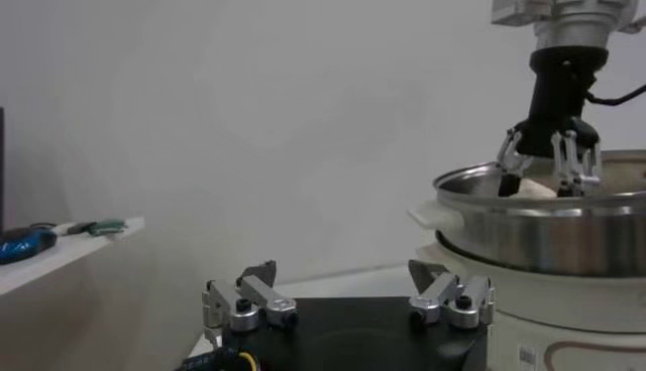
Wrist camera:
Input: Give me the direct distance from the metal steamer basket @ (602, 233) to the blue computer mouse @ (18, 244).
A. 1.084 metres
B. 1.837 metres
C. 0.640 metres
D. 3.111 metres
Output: C. 0.640 metres
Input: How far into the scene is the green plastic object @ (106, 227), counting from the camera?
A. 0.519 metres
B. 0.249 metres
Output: A. 0.519 metres
